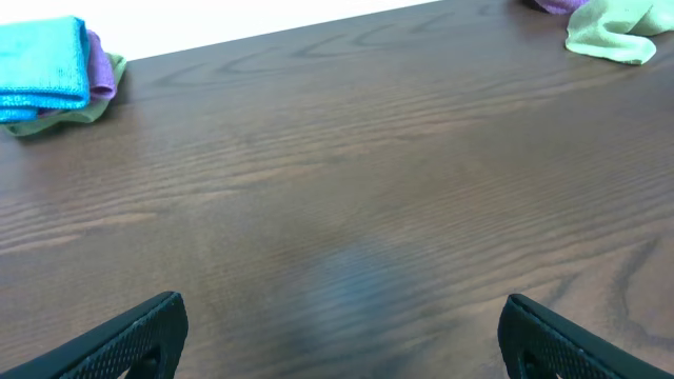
> Where in the image do you see a folded purple cloth, and how far from the camera (in millimeters)?
(98,63), 410 mm
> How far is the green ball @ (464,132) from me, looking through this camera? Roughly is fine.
I can't tell, because I don't see any green ball.
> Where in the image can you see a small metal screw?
No small metal screw in view, so I can't say.
